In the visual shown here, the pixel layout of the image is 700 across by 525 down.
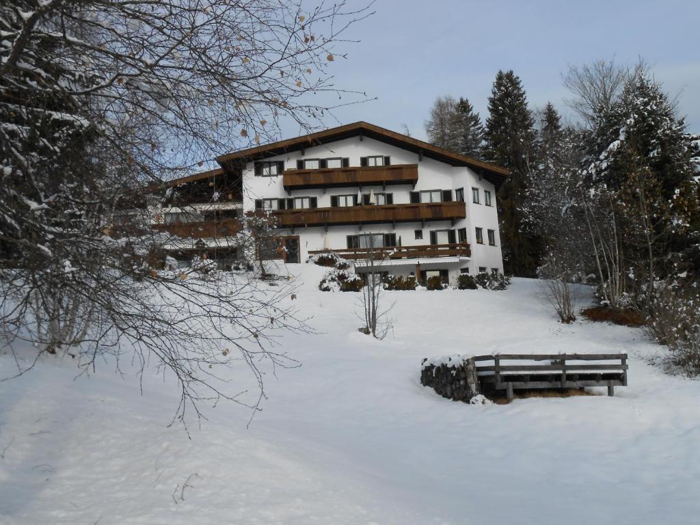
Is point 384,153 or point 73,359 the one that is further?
point 384,153

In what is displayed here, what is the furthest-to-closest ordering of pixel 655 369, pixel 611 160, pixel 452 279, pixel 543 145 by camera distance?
pixel 543 145 > pixel 452 279 > pixel 611 160 > pixel 655 369

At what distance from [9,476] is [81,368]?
226 inches

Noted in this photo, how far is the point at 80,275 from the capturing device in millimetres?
4852

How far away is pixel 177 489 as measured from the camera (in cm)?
616

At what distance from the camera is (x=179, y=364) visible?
17.1 ft

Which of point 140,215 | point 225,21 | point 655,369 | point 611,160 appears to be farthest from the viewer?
point 611,160

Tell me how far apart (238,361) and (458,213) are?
2248 cm

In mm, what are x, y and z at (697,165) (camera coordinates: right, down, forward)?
(15200, -4259, 25312)

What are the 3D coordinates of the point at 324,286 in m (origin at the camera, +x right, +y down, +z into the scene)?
(-1.35, 1.24, 30.45)

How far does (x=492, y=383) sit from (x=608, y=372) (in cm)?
267

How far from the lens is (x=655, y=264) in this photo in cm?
2359

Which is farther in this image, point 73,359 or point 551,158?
point 551,158

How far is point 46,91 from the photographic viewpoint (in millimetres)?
5027

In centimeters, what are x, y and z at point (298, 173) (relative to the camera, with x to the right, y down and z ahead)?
(-332, -570, 3728)

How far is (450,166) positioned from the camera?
3919 centimetres

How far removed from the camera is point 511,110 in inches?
2141

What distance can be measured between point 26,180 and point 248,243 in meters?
1.99

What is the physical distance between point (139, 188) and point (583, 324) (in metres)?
22.1

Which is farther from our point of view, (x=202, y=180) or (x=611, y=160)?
(x=611, y=160)

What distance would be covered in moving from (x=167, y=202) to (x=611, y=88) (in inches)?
1516

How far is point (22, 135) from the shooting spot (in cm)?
525

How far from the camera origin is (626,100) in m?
27.3
